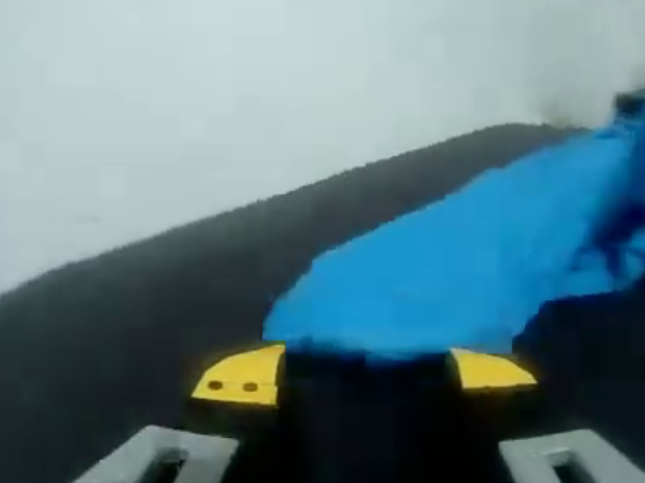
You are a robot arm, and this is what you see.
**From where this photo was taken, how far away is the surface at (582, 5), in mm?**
708 millimetres

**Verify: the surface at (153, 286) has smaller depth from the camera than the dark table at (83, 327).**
no

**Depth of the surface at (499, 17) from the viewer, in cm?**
64 centimetres

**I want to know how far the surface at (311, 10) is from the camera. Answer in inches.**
20 inches

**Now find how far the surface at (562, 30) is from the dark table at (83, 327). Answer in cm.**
125 centimetres

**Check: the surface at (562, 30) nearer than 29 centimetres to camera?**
no

